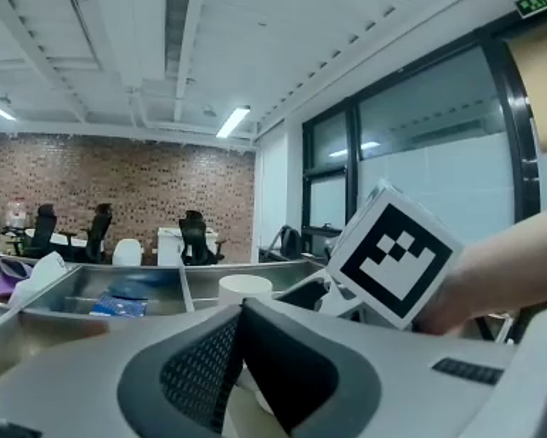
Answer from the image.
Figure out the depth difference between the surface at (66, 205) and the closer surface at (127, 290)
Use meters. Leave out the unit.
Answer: 2.36
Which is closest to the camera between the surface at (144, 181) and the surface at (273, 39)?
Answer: surface at (273, 39)
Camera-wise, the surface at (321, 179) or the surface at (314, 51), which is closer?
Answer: surface at (314, 51)
